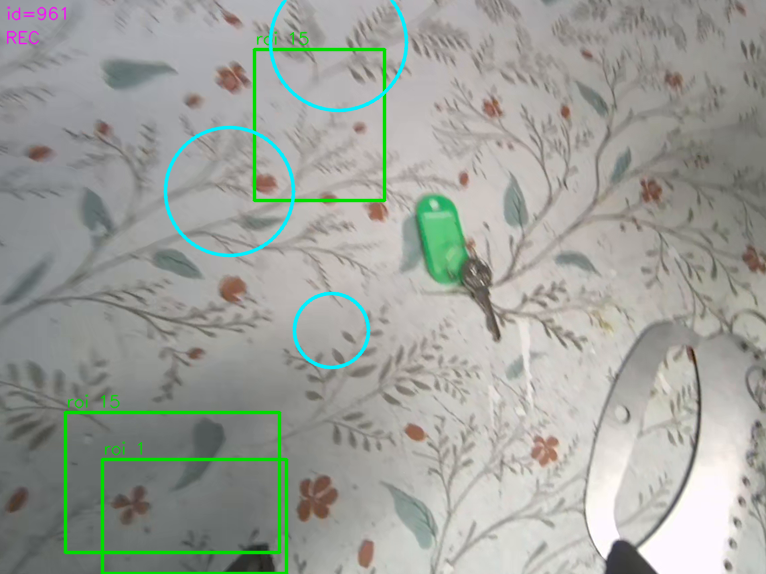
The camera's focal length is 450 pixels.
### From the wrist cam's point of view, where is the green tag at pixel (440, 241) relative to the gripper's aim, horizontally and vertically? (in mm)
Right: 5 mm, up: 14 mm

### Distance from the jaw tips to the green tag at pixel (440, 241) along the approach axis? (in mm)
160 mm

